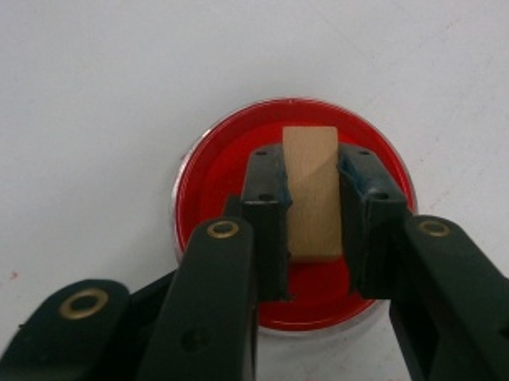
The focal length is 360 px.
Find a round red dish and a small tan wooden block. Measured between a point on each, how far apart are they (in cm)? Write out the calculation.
Round red dish: pixel (321, 306), depth ≈ 11.0 cm
Small tan wooden block: pixel (310, 142), depth ≈ 10.5 cm
Gap in the image plane ≈ 4.9 cm
Depth gap = 11.0 - 10.5 = 0.5 cm
Straight-line distance = √(gap in the image plane² + depth gap²) = √(4.9² + 0.5²) = 4.9 cm
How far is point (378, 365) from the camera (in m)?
0.118
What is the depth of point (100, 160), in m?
0.131
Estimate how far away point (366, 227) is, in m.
0.083
